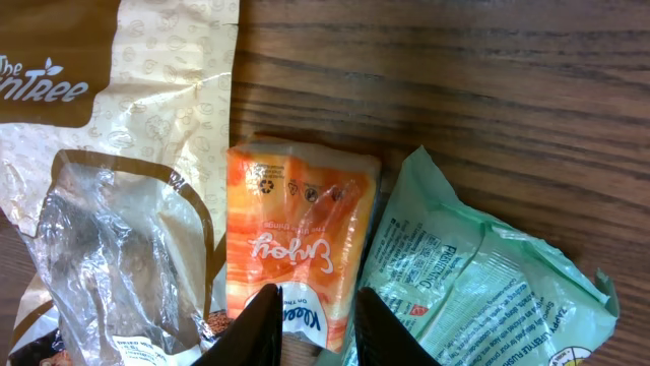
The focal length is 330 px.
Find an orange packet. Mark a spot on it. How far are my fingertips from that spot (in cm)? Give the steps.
Where the fingertips would meet: pixel (321, 302), depth ≈ 9.5 cm
Orange packet: pixel (301, 184), depth ≈ 10.9 cm
Ahead = object depth - fingertip depth = 10.9 - 9.5 = 1.4 cm
Right of the fingertips ≈ -0.7 cm
Down from the fingertips ≈ -3.4 cm
Straight-line distance = sqrt(ahead^2 + right^2 + down^2) = sqrt(1.4^2 + (-0.7)^2 + (-3.4)^2) = 3.7 cm
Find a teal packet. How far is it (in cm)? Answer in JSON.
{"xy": [495, 303], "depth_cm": 10.2}
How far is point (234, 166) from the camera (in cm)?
11.2
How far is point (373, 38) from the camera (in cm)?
11.2
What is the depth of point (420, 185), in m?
0.108
